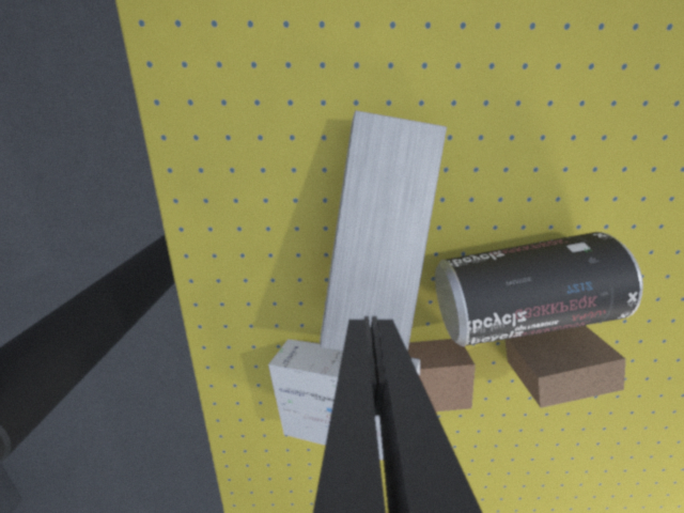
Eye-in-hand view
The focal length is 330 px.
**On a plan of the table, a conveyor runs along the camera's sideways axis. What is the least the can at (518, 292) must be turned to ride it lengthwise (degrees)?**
~11 deg

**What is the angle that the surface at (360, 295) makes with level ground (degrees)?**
~16 deg

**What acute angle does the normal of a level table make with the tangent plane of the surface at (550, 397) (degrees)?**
~90 deg

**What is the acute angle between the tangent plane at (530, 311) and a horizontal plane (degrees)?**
~6 deg

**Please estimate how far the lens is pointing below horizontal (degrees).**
~67 deg

